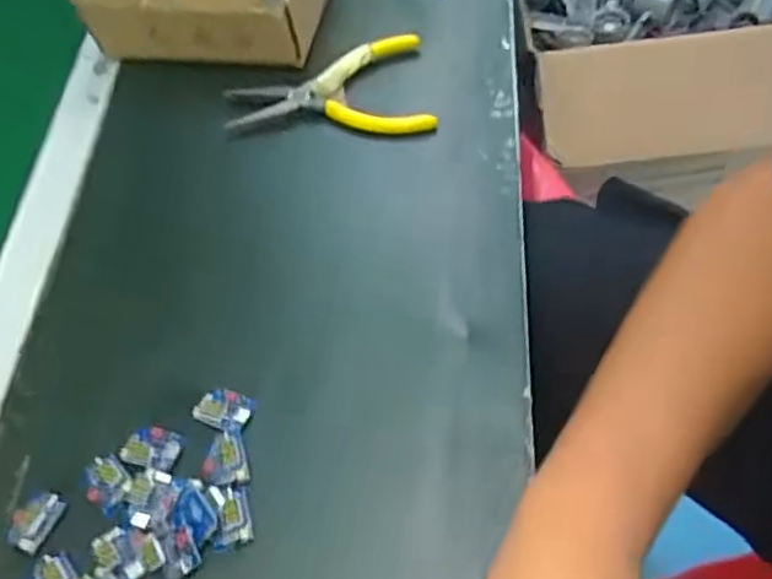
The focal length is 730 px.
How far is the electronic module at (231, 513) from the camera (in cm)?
37.5
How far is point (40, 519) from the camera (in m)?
0.381
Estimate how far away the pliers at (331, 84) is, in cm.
53.4
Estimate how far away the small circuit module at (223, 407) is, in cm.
40.5
